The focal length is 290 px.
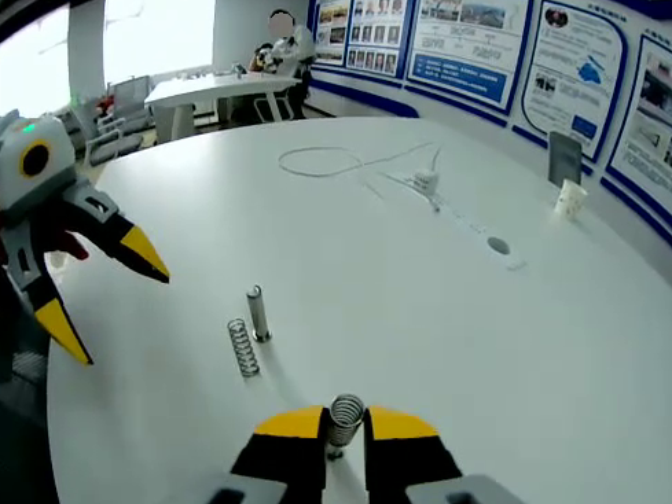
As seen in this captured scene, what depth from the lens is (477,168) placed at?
65.6 cm

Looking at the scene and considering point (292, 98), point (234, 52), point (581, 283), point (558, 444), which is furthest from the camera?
point (234, 52)

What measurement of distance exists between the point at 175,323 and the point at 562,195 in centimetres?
75.8

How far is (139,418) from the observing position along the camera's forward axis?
0.528ft

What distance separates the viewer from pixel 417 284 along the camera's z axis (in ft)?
1.01

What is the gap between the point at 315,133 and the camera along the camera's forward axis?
0.71 meters

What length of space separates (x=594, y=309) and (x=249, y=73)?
329.6cm

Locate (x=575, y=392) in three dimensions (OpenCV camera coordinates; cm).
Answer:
(24.9, 14.2, 19.7)

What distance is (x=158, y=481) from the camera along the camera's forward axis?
0.413 feet

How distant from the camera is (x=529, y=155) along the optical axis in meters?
1.70

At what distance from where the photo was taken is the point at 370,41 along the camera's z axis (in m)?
2.73

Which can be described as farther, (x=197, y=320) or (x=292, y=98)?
(x=292, y=98)

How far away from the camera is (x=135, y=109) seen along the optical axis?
233.1 cm

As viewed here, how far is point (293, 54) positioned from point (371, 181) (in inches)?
89.83

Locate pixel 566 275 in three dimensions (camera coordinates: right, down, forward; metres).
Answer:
(0.364, 0.030, 0.350)

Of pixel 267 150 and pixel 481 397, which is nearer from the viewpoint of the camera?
pixel 481 397

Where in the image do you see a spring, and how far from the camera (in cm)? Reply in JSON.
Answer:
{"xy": [345, 411], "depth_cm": 11.2}

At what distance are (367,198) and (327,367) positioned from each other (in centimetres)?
29.5
